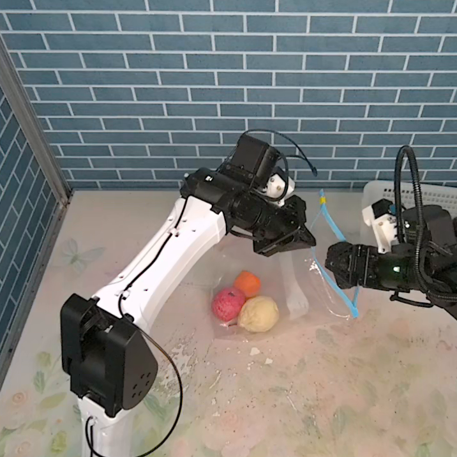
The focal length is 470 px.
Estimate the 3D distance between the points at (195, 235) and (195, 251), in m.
0.023
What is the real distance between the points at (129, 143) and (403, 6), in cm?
68.4
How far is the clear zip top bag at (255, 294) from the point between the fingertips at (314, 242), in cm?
21.2
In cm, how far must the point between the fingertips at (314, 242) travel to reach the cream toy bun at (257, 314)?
21.9
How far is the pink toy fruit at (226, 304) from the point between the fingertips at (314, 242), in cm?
24.7
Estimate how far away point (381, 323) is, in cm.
99.7
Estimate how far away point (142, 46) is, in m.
0.960
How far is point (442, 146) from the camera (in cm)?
116.2
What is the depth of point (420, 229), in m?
0.641
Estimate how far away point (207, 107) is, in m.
1.070
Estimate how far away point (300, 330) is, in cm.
97.3
